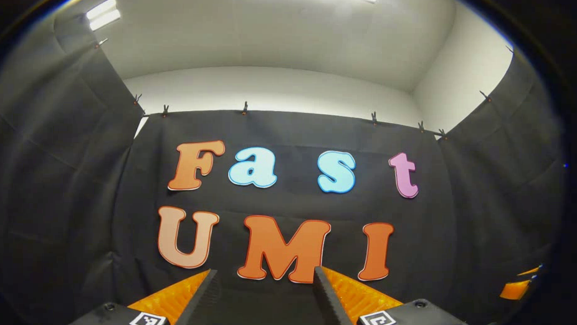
Q1. Camera-to-pixel 202,100 range, in m? Roughly is fine. Digits only.
A1. 2.4

Q2. Along the viewing direction, how far away is pixel 370,88, in m? Roughly is fine. Digits only.
A2. 2.5

Q3. distance from camera to pixel 246,85, in m? Roughly is fine. Digits only.
A3. 2.5

Q4. Of the two, pixel 147,307 and pixel 211,95, which is closest to the camera?
A4. pixel 147,307

